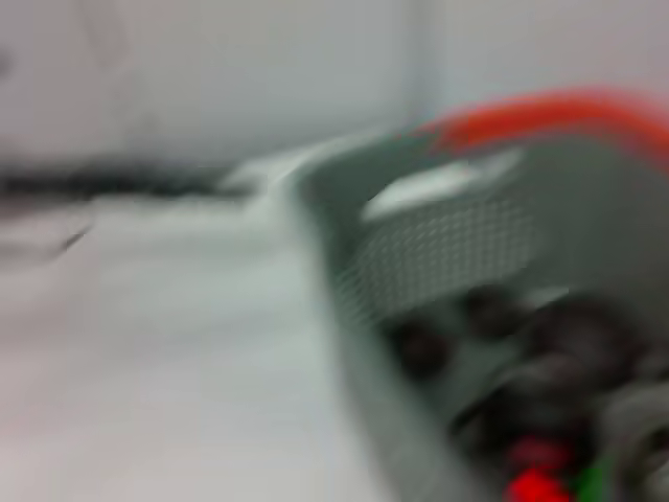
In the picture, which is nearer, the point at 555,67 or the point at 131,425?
the point at 131,425

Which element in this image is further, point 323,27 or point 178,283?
point 323,27

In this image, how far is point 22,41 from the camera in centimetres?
62.1

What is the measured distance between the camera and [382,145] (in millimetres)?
419

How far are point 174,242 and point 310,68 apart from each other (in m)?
0.27

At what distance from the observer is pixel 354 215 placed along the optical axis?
436 mm

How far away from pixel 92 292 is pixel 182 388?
156 mm

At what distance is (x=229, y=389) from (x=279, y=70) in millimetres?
401

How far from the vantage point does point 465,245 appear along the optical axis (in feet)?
1.64

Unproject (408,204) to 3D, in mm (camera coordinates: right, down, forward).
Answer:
(49, -35, 463)

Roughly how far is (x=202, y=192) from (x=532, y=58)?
40.5 centimetres

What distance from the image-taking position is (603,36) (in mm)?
782

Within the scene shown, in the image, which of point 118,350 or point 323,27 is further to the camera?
point 323,27

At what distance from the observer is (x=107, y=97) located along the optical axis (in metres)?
0.69

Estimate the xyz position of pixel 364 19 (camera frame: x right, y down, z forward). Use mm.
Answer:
(27, -271, 740)

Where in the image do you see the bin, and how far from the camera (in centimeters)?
(450, 241), 49.3 centimeters

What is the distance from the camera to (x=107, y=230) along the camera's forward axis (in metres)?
0.66

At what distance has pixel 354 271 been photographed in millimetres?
465
